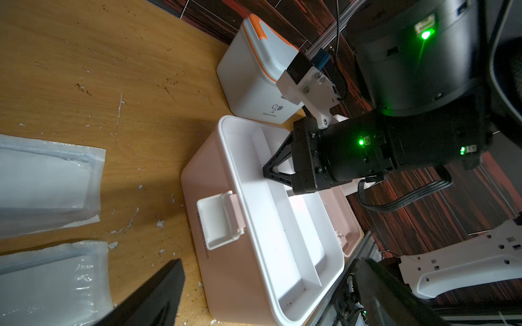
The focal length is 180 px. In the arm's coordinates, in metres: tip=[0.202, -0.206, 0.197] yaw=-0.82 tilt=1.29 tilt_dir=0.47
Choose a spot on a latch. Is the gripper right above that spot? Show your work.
Latch: pixel (218, 223)
Going straight down, the gripper lands at: (150, 302)
Gap right in the picture: about 0.007 m
Gap up in the picture: about 0.050 m
Picture right, in the arm's axes = (cos(yaw), sin(yaw)) = (cos(-0.82), sin(-0.82)) = (0.682, -0.731)
Picture up, in the arm's axes = (-sin(yaw), cos(yaw)) = (0.731, 0.682)
Move = gap right * picture right + gap up * picture up = 0.007 * (0.682, -0.731) + 0.050 * (0.731, 0.682) = (0.041, 0.029) m
New position = tip + move = (0.202, -0.206) + (0.041, 0.029) = (0.243, -0.177) m
Distance to move = sqrt(0.041^2 + 0.029^2) = 0.050 m
Lined up (within 0.02 m)? 0.050 >= 0.02, so no
